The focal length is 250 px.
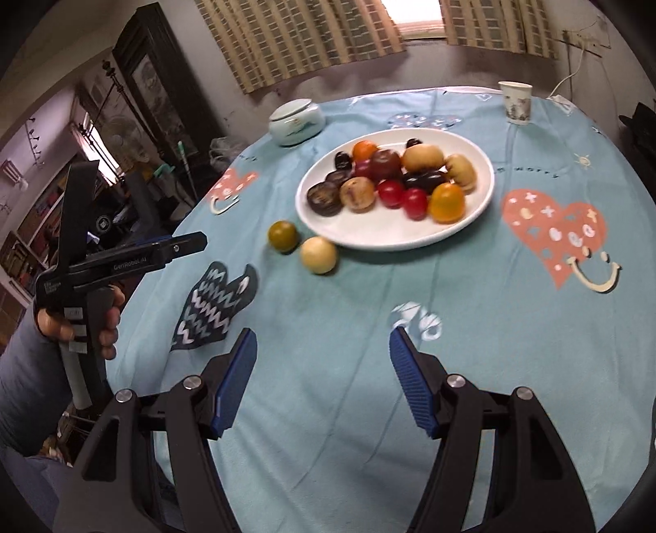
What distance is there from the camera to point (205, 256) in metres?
0.37

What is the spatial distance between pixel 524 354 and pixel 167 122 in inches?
78.99

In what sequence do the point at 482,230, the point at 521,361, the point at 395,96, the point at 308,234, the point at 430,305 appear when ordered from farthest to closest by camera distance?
the point at 395,96 > the point at 308,234 > the point at 482,230 > the point at 430,305 > the point at 521,361

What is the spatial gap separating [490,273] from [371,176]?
0.18 meters

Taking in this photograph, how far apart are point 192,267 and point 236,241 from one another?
8.9cm

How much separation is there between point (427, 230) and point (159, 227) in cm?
213.3

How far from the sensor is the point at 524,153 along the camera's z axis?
27.1 cm

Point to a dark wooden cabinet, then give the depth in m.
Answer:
[160, 82], 1.011 m

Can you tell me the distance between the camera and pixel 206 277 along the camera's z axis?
341 mm

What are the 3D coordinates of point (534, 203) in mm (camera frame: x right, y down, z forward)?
(251, -77, 217)

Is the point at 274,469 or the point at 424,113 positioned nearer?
the point at 274,469

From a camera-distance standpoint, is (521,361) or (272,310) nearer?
(521,361)

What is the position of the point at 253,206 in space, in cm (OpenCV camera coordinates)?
(-12.4, -10.5, 41.3)

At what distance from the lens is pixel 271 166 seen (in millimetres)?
500

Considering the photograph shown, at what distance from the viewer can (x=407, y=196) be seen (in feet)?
0.84

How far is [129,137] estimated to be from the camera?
4.580 feet

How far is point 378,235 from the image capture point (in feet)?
0.88

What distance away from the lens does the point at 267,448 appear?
169mm
